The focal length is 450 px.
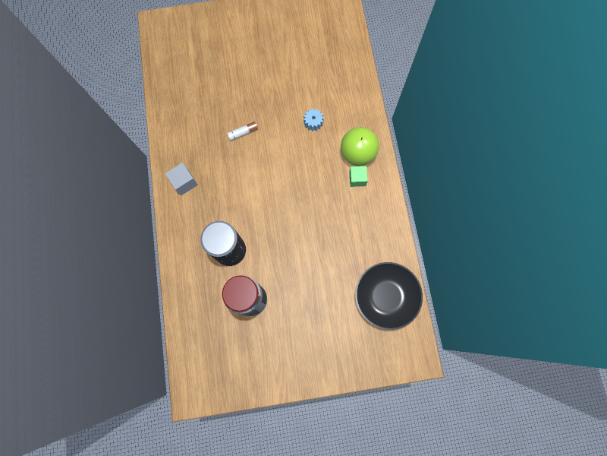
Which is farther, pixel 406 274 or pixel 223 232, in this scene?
pixel 406 274

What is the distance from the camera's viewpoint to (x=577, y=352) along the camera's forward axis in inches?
31.94

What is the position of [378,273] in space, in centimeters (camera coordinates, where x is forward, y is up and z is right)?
(89.8, -9.0, 14.9)

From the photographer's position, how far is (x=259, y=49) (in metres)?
1.032

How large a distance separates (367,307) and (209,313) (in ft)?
1.032

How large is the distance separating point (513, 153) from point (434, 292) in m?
0.822

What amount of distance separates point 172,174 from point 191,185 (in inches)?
1.73

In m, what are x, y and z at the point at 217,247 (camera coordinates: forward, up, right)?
(0.804, -0.034, -0.153)

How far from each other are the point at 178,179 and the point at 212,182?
0.073 m

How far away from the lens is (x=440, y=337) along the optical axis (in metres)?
1.661

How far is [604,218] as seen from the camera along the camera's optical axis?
2.246 ft

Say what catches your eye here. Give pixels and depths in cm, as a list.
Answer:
- can (223, 243): 80.6 cm
- cube (358, 176): 92.3 cm
- bowl (388, 296): 89.6 cm

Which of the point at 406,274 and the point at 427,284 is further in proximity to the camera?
the point at 427,284

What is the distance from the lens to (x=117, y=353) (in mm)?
1282

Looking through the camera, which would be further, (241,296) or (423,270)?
(423,270)

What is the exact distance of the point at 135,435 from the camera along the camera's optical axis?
63.31 inches

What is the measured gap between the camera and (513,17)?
846 mm

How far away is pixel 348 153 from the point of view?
0.911 meters
